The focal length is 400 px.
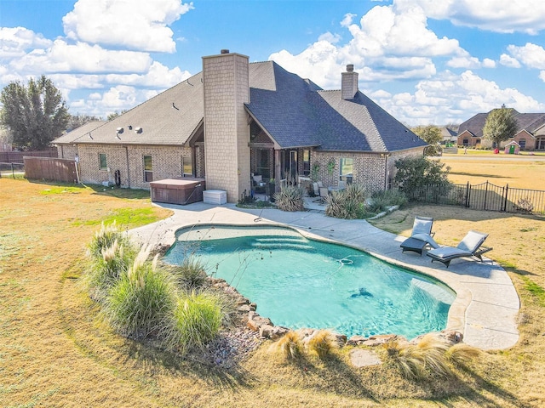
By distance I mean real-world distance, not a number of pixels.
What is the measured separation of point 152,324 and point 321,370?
3.23m

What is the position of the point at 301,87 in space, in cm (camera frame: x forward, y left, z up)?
(2680, -199, 793)

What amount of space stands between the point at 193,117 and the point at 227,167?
5.31 meters

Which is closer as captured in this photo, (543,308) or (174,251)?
(543,308)

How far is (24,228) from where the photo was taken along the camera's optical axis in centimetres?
1460

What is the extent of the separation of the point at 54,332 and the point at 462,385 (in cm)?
693

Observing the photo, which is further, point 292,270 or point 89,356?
point 292,270

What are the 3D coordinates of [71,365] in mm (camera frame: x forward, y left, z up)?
(6262, 3187, -2567)

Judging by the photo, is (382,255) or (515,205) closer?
(382,255)

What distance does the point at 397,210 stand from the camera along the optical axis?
18531 mm

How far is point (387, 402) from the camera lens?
5.47m

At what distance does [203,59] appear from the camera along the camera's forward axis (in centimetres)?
1941

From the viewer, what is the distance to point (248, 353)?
6625 millimetres

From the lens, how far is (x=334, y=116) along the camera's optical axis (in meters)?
23.8

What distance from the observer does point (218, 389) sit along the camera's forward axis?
5.76 meters

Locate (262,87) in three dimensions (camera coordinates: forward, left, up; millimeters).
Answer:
(24125, 597, 7138)

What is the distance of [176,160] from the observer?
75.4ft

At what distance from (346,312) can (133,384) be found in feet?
16.0

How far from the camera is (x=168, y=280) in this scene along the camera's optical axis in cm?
809

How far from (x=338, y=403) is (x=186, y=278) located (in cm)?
489

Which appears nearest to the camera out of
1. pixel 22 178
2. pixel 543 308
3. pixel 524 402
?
pixel 524 402

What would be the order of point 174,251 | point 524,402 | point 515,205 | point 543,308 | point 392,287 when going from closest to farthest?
1. point 524,402
2. point 543,308
3. point 392,287
4. point 174,251
5. point 515,205

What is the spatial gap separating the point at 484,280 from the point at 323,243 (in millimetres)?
5166
